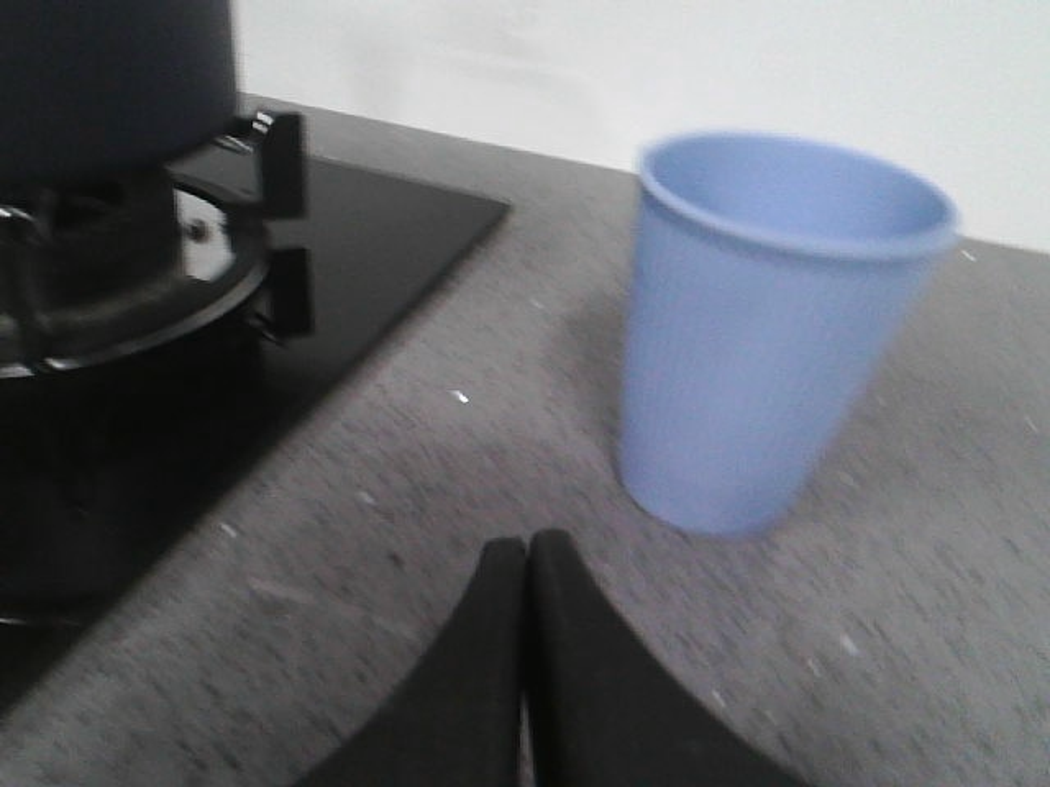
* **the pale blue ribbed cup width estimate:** 6.5 cm
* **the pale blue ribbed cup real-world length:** 11.6 cm
